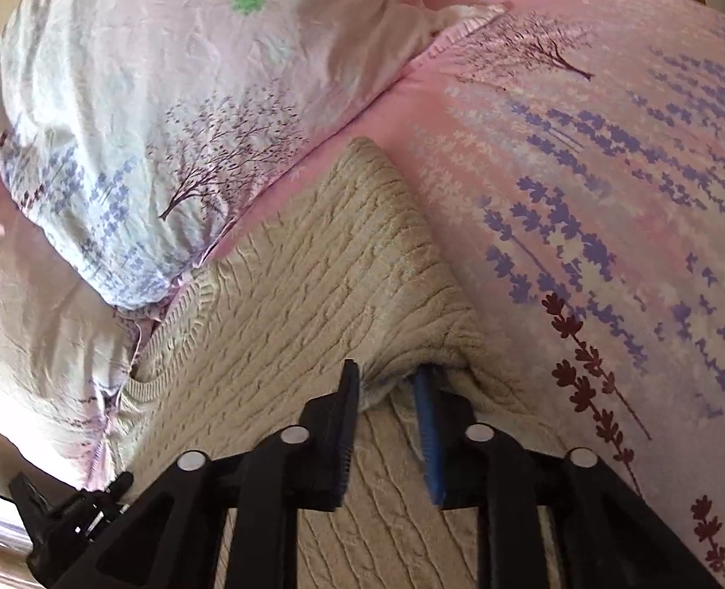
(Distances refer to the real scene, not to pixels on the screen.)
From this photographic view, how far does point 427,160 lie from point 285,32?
134mm

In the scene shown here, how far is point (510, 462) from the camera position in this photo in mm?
64

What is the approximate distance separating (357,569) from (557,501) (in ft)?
0.307

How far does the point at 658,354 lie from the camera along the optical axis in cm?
7.6

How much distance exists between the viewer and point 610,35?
12.1cm

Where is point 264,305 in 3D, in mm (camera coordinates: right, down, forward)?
(-61, 7, 206)

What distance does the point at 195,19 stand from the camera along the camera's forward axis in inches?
6.06

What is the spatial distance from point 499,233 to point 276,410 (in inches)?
5.37

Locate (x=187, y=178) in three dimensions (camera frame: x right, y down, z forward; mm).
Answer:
(-140, -89, 233)

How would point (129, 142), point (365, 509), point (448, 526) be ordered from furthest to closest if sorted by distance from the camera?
point (129, 142), point (365, 509), point (448, 526)

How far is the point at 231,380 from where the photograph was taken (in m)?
0.203

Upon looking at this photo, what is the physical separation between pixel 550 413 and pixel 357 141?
0.170 meters

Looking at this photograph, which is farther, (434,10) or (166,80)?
(434,10)

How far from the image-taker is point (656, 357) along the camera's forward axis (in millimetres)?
76

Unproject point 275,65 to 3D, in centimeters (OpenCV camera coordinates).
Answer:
(-6.2, -15.2, 18.7)

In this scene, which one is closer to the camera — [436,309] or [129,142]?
[436,309]

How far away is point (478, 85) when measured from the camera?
0.573 ft

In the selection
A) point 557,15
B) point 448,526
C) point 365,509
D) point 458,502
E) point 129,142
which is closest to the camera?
point 458,502

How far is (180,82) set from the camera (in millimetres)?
180

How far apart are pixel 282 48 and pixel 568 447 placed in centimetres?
26.1

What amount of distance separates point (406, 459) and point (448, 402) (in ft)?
0.141

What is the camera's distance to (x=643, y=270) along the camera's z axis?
87mm
